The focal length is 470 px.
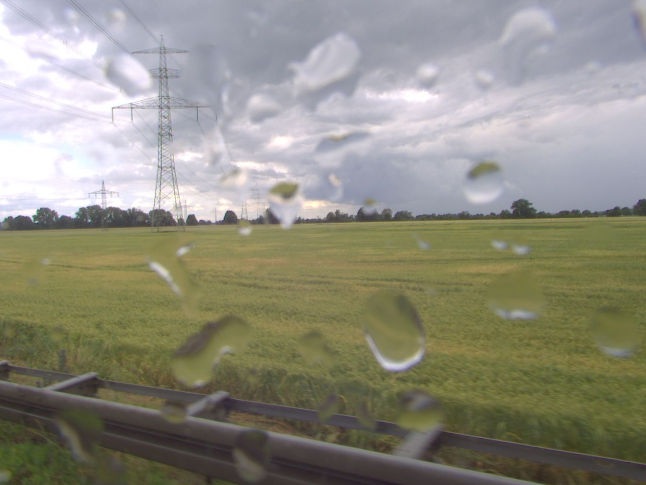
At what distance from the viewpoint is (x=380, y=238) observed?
71557mm

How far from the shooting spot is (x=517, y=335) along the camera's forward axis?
34.5 ft

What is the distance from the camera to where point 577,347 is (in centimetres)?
973

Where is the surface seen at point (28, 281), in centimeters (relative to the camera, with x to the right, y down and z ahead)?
(-1367, 176, 2109)

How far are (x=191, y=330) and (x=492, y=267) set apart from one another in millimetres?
19430

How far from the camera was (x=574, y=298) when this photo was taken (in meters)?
15.8

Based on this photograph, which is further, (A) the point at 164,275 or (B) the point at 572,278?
(A) the point at 164,275

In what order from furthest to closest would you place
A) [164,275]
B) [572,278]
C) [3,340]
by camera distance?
1. [164,275]
2. [572,278]
3. [3,340]

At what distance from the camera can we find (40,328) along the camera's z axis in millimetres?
10309

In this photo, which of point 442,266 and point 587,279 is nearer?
point 587,279

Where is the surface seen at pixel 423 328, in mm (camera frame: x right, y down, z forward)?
(2329, 1920, 11189)

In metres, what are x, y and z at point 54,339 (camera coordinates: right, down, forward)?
(-5.73, 1.99, 9.74)

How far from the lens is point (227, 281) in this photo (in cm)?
2133

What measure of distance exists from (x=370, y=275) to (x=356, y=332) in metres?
11.4

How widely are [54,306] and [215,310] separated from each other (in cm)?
490

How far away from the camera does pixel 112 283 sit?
20043mm

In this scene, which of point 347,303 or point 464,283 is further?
point 464,283

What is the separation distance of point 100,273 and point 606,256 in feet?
102

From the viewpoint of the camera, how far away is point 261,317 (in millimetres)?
12711

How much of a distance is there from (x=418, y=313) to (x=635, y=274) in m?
15.0

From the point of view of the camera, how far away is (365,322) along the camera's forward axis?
11910mm

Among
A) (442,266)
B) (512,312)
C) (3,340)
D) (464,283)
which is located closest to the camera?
(3,340)

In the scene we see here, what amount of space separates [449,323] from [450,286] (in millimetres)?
7803
